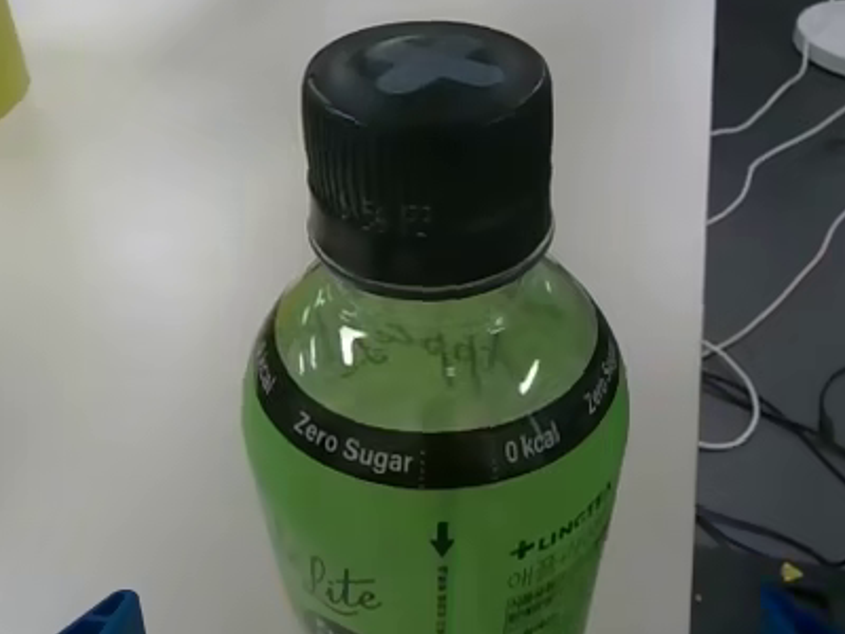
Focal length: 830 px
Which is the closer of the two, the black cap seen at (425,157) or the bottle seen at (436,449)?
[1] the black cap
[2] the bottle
[1] the black cap

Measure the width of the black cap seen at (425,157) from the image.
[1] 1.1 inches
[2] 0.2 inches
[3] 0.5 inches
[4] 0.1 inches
[1] 1.1 inches

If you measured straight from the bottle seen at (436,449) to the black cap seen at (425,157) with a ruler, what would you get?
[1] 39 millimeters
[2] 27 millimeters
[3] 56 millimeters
[1] 39 millimeters

